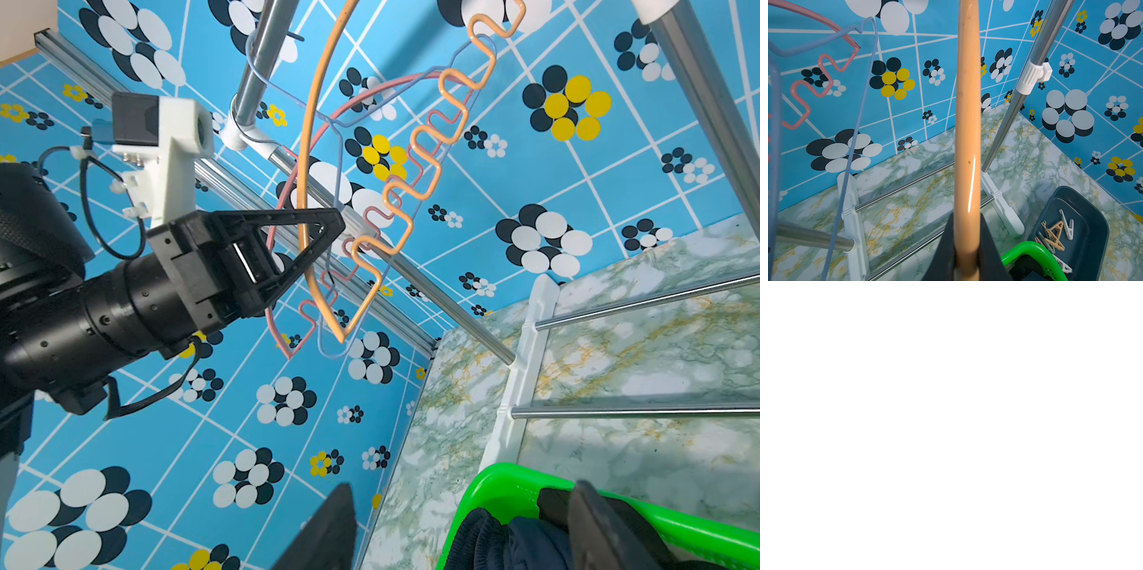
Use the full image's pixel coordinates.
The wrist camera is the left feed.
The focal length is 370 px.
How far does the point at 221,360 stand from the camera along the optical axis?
0.805 metres

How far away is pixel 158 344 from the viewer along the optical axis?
282 mm

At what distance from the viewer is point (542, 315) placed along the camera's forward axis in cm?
65.0

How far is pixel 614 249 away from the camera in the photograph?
58.9cm

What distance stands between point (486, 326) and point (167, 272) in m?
0.692

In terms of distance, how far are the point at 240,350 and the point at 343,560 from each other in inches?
31.03

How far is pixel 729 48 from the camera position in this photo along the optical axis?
357 mm

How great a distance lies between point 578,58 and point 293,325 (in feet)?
2.397

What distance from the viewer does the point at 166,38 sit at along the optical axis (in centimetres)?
71.6

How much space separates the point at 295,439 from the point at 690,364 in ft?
2.394

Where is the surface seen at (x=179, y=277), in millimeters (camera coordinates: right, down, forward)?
(-118, -4, 255)

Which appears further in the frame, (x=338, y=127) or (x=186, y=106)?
(x=338, y=127)

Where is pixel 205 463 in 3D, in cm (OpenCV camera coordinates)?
(-30.2, 30.2, 73.8)

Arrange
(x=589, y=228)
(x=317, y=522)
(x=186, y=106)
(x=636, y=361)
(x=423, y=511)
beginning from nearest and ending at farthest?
(x=317, y=522), (x=186, y=106), (x=636, y=361), (x=589, y=228), (x=423, y=511)

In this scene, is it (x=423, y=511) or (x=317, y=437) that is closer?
(x=423, y=511)

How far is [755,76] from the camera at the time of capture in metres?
0.359

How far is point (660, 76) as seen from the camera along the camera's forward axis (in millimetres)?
407
